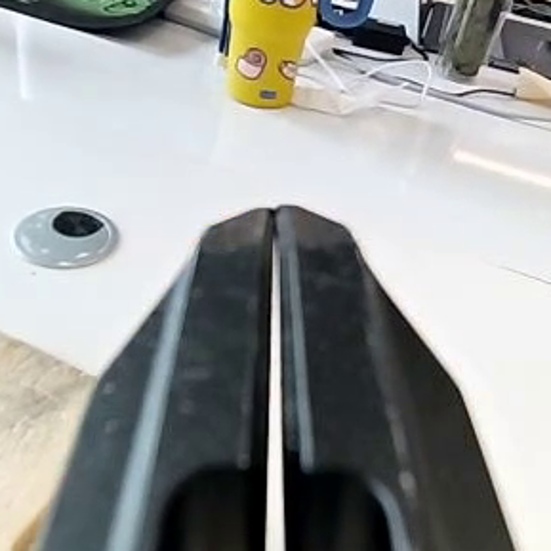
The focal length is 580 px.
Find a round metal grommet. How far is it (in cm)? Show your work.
Location: (65, 235)
Endpoints: (14, 237), (117, 237)
Apparent size = 117 - 14 = 103 px
Actual size ≈ 5.7 cm
Distance = focal length × actual size / apparent size = 580 × 5.7 / 103 = 32.1 cm
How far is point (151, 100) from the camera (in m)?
0.530
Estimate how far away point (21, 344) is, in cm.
23.7
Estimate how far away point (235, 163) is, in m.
0.456
